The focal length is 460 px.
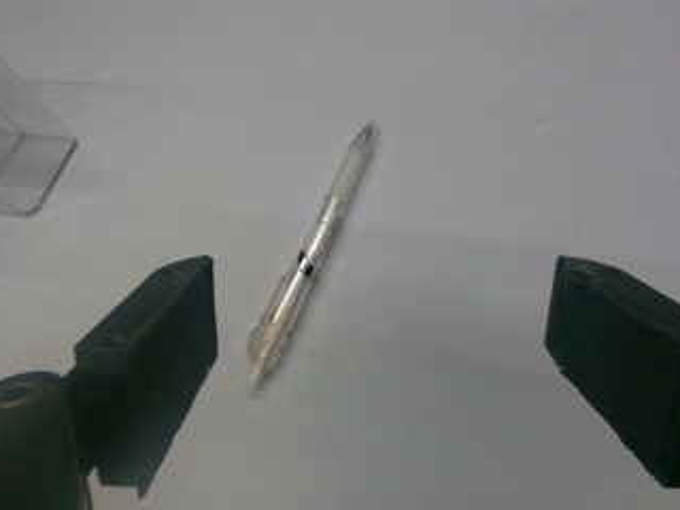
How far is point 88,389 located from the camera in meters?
0.065

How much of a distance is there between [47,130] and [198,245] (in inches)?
5.18

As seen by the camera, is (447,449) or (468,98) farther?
(468,98)

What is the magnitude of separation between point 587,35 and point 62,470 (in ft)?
1.010

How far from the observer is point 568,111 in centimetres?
23.8

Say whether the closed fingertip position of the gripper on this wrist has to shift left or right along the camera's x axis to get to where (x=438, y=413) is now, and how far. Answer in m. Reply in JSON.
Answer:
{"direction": "right", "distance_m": 0.030}

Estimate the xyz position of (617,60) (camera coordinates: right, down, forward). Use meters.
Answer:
(0.150, -0.105, 0.248)

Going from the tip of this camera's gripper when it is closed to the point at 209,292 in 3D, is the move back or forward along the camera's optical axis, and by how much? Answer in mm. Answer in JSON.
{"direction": "back", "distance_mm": 19}

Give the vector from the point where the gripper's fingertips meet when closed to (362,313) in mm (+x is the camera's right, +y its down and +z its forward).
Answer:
(1, 19, 93)

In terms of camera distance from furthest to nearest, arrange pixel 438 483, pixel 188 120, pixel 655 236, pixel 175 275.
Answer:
pixel 188 120 > pixel 655 236 > pixel 438 483 > pixel 175 275

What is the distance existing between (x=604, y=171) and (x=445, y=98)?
0.089 meters

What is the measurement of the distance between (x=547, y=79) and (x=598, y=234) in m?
0.096

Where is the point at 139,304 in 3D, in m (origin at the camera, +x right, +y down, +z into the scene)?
(-0.033, 0.008, 0.077)

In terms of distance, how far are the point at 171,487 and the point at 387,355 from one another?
0.334 ft

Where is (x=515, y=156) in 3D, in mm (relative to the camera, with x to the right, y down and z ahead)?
(87, -49, 230)

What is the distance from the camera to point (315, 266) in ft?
0.696

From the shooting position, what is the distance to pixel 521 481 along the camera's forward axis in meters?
0.167

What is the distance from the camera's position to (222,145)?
0.866 ft

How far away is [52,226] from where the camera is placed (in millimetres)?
256

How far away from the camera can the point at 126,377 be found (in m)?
0.064

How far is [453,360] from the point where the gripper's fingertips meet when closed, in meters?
0.094

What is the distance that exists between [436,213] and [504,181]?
0.037m

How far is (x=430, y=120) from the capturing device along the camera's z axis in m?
0.249

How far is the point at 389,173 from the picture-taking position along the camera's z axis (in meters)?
0.237

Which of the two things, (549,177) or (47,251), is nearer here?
(549,177)

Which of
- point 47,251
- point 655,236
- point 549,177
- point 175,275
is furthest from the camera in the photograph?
point 47,251

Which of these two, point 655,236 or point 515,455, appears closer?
point 515,455
